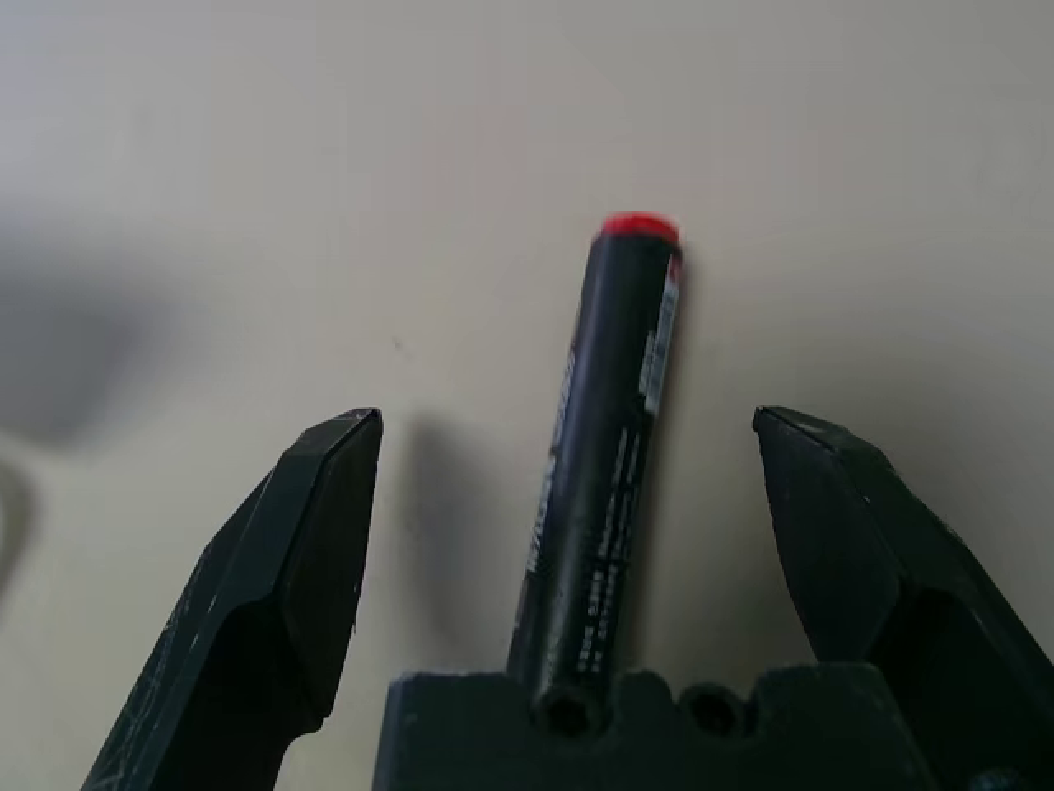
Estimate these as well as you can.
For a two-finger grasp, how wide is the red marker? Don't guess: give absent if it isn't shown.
1.7 cm

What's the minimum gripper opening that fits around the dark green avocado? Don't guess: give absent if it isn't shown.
absent

